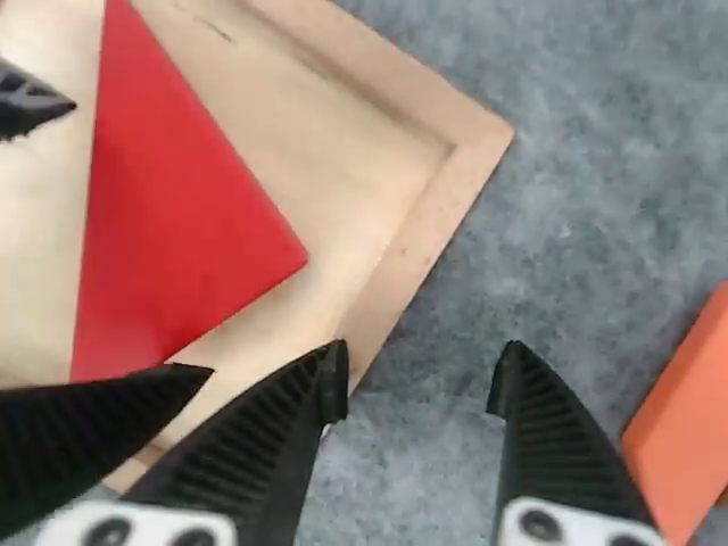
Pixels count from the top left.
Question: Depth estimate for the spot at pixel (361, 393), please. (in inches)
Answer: 5

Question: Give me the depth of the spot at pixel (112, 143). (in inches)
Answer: 5

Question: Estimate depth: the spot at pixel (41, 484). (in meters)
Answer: 0.07

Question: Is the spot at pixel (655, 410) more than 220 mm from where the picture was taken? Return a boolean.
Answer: False

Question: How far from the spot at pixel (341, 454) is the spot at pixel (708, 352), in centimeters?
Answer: 9

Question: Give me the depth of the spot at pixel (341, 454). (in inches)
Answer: 5

